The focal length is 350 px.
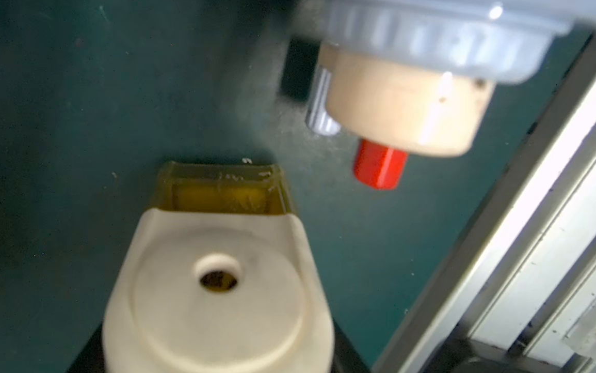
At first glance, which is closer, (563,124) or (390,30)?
(390,30)

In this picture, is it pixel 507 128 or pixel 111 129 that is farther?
pixel 507 128

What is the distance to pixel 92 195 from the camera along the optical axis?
12.5 cm

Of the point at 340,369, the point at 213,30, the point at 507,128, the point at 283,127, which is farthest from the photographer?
the point at 507,128

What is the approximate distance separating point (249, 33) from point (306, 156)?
0.160ft

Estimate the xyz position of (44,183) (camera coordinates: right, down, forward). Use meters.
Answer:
(-0.098, 0.000, 0.118)

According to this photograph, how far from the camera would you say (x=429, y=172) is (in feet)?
0.504

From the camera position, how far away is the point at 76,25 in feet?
0.321

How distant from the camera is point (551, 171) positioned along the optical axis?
0.164m

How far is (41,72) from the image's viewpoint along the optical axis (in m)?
0.101

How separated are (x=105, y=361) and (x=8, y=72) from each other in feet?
0.326

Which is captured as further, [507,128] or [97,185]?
[507,128]

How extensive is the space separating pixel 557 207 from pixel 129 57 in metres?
0.177

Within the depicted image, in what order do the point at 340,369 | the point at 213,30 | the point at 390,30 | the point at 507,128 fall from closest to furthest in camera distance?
1. the point at 390,30
2. the point at 340,369
3. the point at 213,30
4. the point at 507,128

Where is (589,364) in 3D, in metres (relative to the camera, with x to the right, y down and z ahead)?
(0.129, 0.073, 0.211)

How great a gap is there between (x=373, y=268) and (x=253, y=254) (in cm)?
9.9

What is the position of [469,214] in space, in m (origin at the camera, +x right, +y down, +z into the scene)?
(0.067, 0.009, 0.167)

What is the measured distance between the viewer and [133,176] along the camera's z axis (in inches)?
4.93

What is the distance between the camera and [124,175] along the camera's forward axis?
0.407 ft

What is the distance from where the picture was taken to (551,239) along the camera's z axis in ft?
0.582

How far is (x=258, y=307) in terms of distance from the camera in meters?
0.072

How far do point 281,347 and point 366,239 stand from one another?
97mm

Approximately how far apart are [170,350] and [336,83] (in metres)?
0.054
